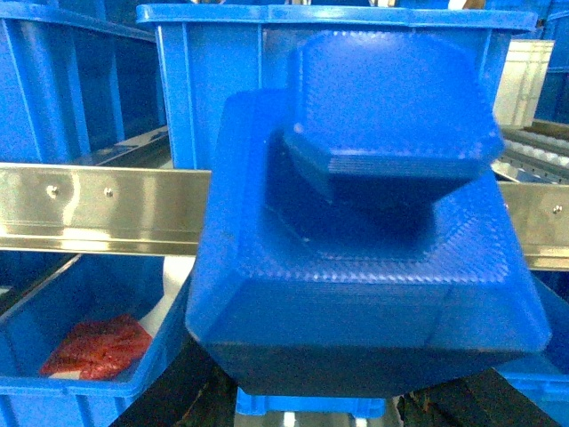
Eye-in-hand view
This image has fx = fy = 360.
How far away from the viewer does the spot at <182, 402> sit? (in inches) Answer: 2.4 inches.
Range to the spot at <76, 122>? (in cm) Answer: 40.1 centimeters.
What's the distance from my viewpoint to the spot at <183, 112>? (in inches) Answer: 14.2 inches.
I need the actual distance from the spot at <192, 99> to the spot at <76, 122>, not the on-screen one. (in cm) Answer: 15.1 centimeters.
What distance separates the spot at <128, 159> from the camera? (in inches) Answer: 17.0 inches.
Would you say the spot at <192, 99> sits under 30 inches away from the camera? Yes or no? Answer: Yes.
